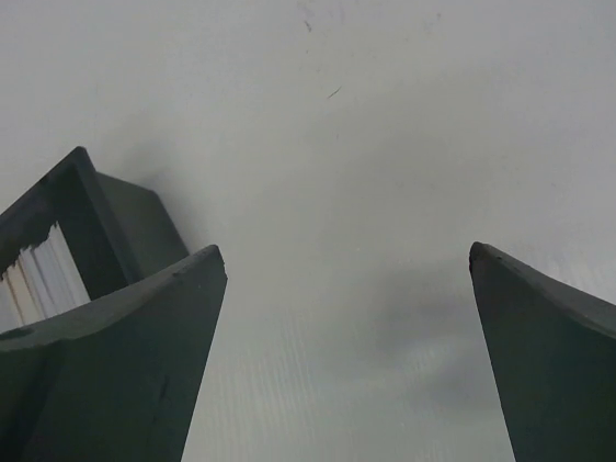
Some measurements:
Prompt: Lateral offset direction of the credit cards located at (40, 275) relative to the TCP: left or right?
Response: Left.

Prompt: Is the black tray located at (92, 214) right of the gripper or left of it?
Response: Left.

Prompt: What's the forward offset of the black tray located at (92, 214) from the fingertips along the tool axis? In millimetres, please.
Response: 90 millimetres.

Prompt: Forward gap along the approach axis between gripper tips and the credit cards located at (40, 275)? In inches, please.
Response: 2.7 inches.

